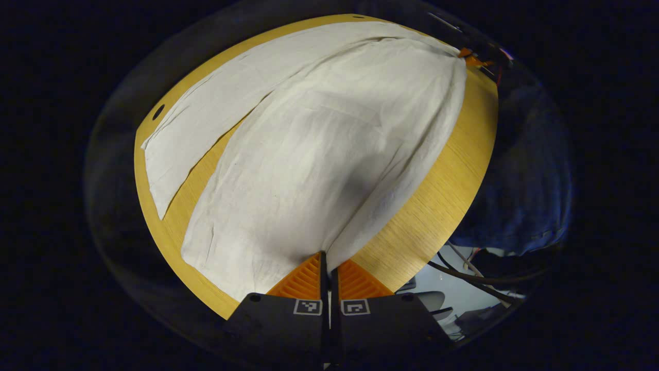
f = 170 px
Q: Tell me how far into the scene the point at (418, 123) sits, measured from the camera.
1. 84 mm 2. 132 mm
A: 2
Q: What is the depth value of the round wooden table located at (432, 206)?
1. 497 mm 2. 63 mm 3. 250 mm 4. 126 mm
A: 4
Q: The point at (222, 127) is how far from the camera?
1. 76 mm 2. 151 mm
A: 2
